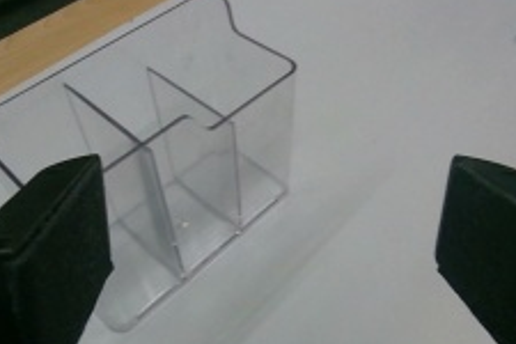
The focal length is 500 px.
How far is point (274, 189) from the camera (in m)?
0.278
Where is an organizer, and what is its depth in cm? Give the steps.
Pixel: (173, 102)
Opposite edges: (97, 51), (232, 239)
Size in the image = √((232 - 97)² + (239 - 51)²) = 231 px
True size ≈ 11.5 cm
Distance from the camera = focal length · true size / size in the image = 500 · 11.5 / 231 = 24.9 cm
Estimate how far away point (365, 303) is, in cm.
24.5
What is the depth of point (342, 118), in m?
0.328
